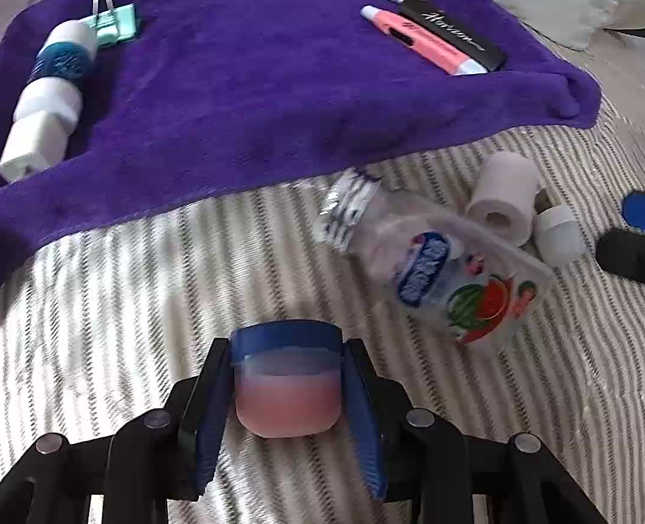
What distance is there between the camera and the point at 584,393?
0.414ft

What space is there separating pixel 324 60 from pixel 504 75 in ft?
0.319

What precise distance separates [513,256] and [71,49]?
0.228 m

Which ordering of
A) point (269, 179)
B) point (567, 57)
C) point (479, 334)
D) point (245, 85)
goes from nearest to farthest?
point (479, 334), point (269, 179), point (245, 85), point (567, 57)

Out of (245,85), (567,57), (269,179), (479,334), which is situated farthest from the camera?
(567,57)

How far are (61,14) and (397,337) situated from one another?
1.008 ft

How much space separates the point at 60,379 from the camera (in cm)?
11.4

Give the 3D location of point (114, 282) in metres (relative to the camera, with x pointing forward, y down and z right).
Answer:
(0.132, 0.009, -0.084)

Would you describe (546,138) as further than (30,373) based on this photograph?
Yes

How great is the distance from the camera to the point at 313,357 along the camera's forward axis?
106 mm

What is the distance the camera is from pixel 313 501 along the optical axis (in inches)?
4.20

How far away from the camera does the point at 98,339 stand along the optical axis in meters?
0.122

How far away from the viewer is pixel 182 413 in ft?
0.254

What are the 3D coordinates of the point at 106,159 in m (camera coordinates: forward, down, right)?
(0.112, -0.037, -0.077)

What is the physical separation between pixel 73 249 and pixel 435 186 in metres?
0.166

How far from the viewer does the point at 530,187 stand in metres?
0.134

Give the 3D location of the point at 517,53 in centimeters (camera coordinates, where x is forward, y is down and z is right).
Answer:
(17.7, -12.7, 12.4)

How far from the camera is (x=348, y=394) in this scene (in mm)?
105

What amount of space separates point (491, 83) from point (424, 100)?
0.128ft

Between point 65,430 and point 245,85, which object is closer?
point 65,430

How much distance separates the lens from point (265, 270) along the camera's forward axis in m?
0.139

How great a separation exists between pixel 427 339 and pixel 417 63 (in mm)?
156
